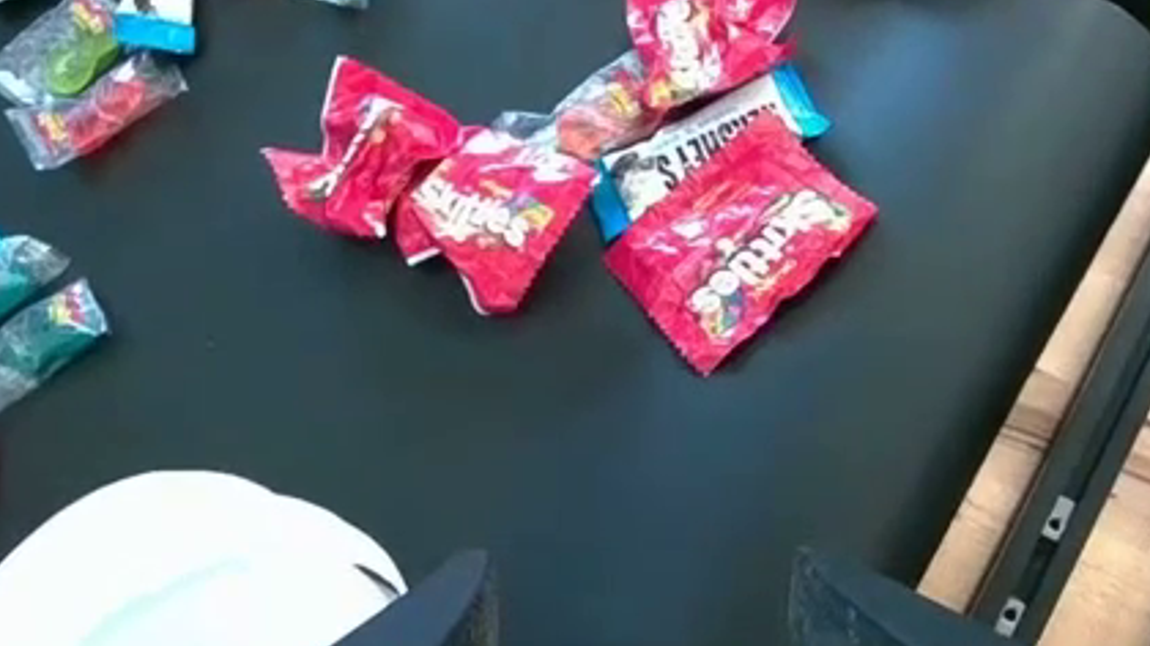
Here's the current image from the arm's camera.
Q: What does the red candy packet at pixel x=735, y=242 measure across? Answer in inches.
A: 3.2 inches
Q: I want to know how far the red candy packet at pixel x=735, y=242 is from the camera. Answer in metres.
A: 0.318 metres
